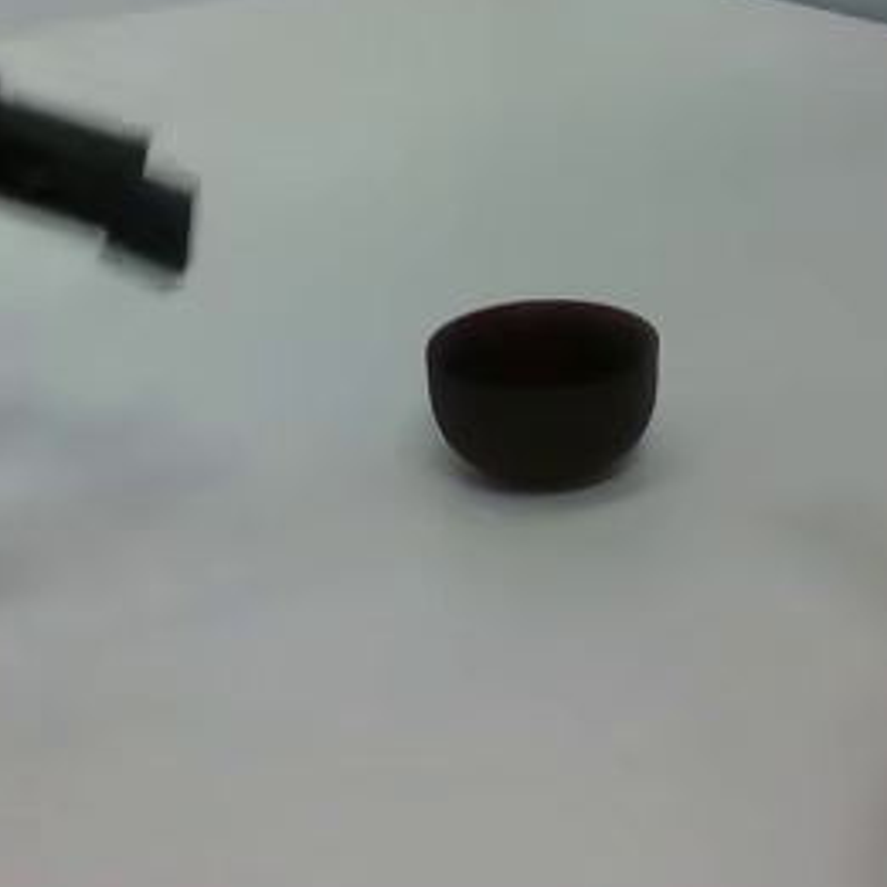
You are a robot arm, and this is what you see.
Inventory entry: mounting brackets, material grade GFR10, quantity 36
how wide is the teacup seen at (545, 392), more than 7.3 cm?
No
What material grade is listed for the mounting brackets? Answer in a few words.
GFR10
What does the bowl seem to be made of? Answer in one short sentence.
It seems to be a hard, smooth material, perhaps plastic or lacquered wood, but it's too dark to be sure.
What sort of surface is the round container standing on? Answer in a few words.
A plain, whitish flat surface
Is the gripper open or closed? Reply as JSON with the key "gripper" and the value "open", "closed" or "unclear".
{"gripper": "unclear"}
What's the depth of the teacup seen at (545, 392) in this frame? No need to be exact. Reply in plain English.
42 cm from the camera.
